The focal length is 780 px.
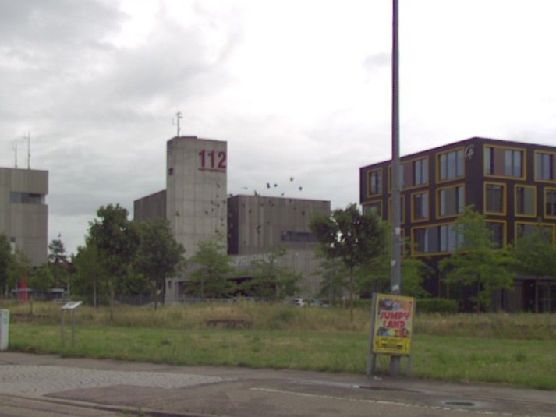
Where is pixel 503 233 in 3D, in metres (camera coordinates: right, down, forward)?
(20.66, 2.37, 74.73)

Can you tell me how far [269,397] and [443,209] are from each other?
6875 centimetres

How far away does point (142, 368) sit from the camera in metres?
14.6

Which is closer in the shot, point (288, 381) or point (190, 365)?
point (288, 381)

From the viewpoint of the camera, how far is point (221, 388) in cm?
1092

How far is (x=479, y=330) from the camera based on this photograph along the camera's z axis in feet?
82.3

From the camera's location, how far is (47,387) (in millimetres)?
11606

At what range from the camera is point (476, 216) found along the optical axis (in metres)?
43.8

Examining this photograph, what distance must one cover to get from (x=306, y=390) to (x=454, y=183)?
6760 cm

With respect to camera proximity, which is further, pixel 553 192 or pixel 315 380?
pixel 553 192

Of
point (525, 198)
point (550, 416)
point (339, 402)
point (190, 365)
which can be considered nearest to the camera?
point (550, 416)

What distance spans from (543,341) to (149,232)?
3340 centimetres

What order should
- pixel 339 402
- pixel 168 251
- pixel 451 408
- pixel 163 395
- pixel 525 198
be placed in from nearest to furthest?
pixel 451 408 → pixel 339 402 → pixel 163 395 → pixel 168 251 → pixel 525 198

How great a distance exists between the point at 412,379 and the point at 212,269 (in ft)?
204

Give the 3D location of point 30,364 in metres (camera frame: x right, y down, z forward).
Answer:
(-5.05, 3.07, 15.27)

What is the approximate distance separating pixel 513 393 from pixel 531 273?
51.1 m

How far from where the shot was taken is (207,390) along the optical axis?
10402mm

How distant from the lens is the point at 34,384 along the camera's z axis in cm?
1208

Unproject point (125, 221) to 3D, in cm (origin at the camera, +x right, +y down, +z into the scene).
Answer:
(-727, 60, 3656)

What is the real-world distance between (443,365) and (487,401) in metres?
4.79

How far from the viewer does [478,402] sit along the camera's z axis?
359 inches

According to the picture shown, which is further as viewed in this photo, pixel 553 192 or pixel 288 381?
pixel 553 192

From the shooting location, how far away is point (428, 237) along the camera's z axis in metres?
78.4
